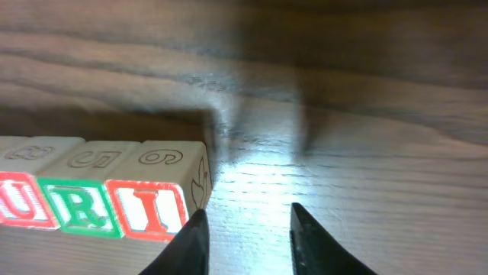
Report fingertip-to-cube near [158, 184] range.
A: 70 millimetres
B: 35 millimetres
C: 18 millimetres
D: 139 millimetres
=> B
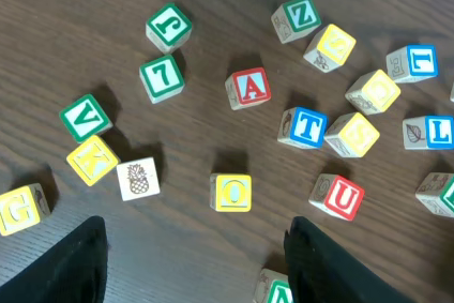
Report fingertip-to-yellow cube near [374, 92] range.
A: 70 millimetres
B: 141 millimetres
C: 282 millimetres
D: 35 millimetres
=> C
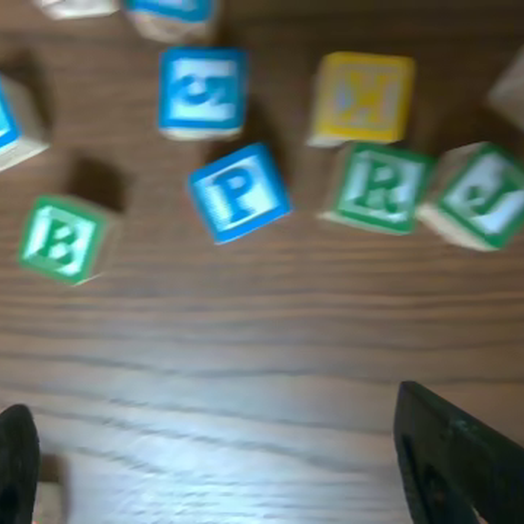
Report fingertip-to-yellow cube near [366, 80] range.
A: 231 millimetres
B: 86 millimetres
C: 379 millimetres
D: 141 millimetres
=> D
